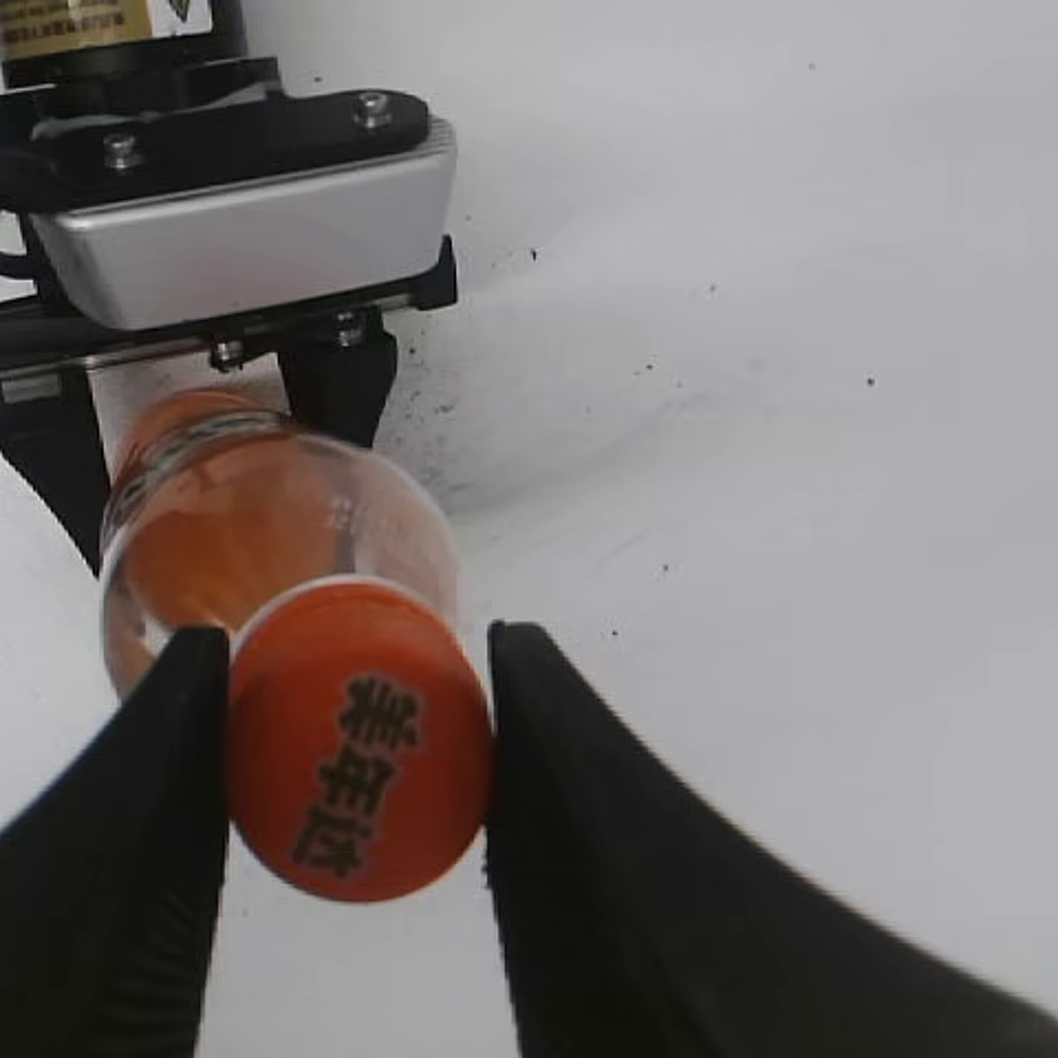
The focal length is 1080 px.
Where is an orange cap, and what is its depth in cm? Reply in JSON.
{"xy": [360, 754], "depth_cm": 10.8}
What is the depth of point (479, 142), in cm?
34.1
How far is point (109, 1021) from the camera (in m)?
0.07
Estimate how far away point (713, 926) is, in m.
0.07
